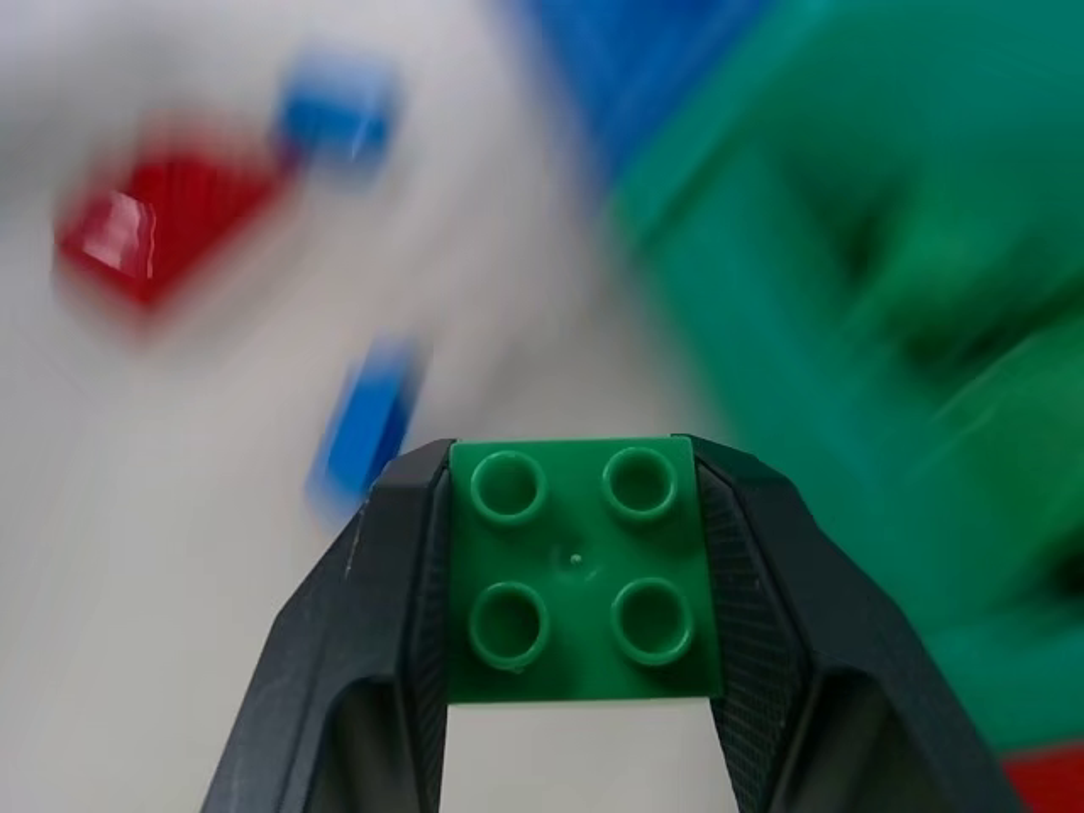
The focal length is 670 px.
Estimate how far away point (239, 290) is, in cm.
18.0
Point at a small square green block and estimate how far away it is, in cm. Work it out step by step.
Location: (580, 575)
Edges: (577, 441), (584, 698)
Size in the image = √((584 − 577)² + (698 − 441)²) = 257 px
Real size ≈ 3.1 cm
Depth = focal length × real size ÷ size in the image = 670 × 3.1 ÷ 257 = 8.1 cm
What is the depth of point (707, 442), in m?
0.09
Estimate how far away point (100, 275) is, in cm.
17.3
